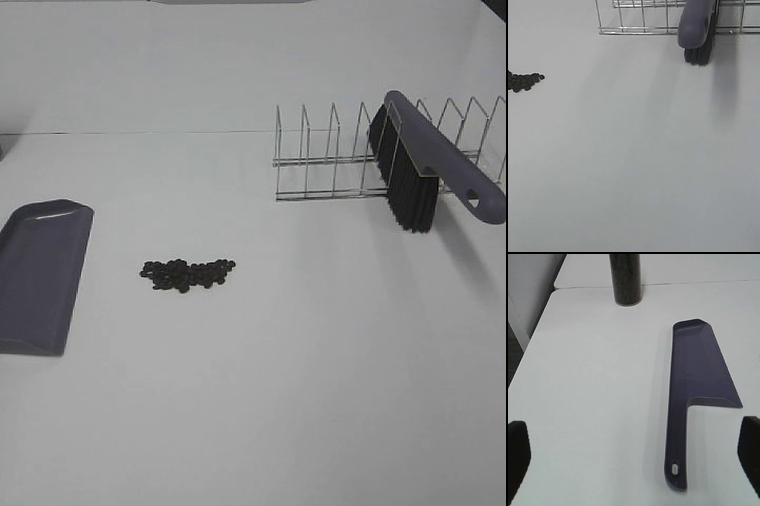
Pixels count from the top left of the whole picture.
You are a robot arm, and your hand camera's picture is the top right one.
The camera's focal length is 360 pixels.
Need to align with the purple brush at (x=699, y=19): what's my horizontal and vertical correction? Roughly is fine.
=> Right by 8 cm, up by 6 cm.
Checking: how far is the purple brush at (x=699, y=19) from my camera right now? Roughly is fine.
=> 36 cm.
